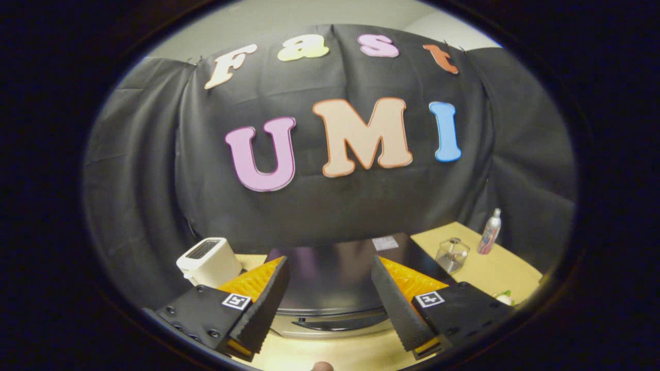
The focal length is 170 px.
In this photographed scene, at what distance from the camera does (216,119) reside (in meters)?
0.54

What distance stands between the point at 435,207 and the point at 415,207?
4.74 inches

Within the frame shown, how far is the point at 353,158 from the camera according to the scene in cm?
59.6

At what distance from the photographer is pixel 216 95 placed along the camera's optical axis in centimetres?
50.4

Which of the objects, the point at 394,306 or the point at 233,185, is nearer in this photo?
the point at 394,306

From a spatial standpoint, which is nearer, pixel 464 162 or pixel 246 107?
pixel 246 107

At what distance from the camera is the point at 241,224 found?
0.65 m

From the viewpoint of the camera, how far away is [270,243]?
675mm

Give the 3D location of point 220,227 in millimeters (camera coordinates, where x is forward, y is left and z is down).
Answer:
(652, 533, 191)

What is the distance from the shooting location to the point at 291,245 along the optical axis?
0.68 metres

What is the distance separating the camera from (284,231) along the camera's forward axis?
0.66 m

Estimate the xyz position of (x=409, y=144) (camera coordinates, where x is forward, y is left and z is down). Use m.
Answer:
(0.597, -0.299, -0.219)

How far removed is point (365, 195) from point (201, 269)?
24.85 inches

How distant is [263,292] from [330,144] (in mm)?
566

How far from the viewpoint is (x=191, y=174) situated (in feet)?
1.94

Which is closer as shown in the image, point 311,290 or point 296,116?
point 311,290

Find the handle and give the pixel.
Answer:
(340,324)

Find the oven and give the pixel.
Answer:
(330, 281)

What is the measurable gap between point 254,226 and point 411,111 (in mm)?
861
